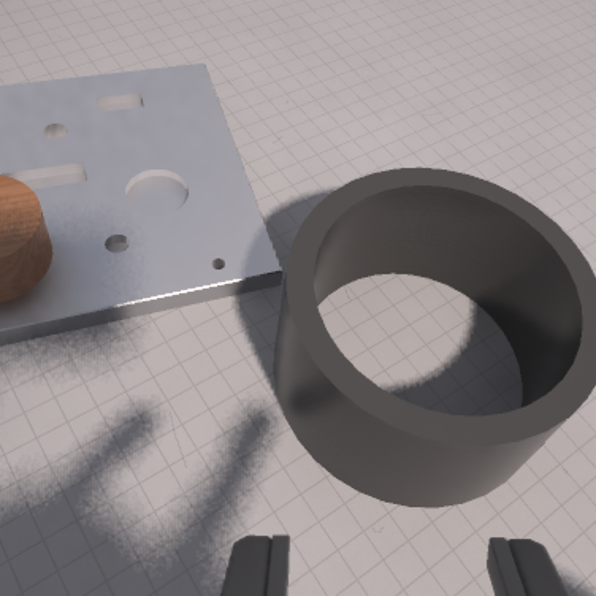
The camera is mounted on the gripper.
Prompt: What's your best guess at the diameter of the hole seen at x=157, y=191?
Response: approximately 2 cm

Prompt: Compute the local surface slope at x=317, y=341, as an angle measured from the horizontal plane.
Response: approximately 0°

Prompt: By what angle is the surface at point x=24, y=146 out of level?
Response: approximately 0°

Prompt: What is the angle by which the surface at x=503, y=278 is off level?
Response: approximately 90°

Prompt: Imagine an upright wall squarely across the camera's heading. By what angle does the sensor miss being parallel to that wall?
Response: approximately 57°

